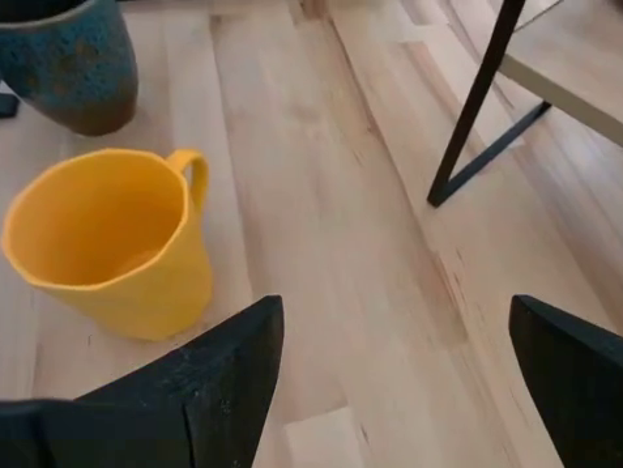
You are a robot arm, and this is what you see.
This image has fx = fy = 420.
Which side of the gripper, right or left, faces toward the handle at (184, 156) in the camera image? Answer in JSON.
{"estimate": "left"}
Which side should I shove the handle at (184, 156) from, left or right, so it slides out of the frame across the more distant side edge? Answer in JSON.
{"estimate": "left"}
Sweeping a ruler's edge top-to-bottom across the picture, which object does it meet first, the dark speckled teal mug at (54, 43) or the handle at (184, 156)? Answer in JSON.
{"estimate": "the dark speckled teal mug"}
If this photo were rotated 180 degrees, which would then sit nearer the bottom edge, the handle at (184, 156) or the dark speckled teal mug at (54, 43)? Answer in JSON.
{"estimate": "the dark speckled teal mug"}
